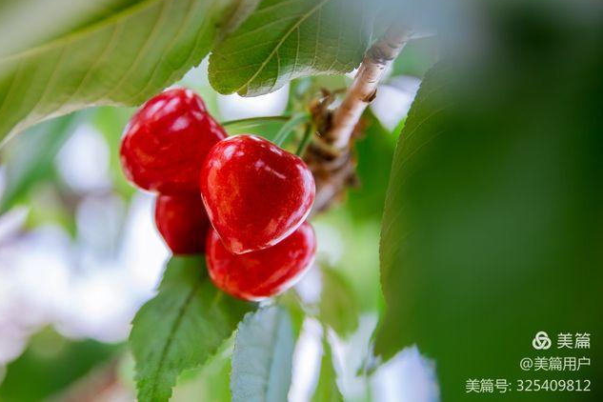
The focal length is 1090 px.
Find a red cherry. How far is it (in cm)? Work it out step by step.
Position in the image: (254, 192)
Edge pixels: (225, 139), (281, 239)
Size in the image = sqrt((281 - 225)^2 + (239 - 139)^2) = 115 px
Real size ≈ 2.3 cm
Distance = focal length * real size / size in the image = 1090 * 2.3 / 115 = 21.8 cm
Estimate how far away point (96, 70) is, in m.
0.195
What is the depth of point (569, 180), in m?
0.149
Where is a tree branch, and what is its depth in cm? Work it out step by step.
Position in the image: (347, 119)
Edge pixels: (312, 211), (394, 24)
Size in the image = sqrt((394 - 312)^2 + (211 - 24)^2) = 204 px
Real size ≈ 4.9 cm
Distance = focal length * real size / size in the image = 1090 * 4.9 / 204 = 26.2 cm
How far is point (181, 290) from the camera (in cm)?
24.7
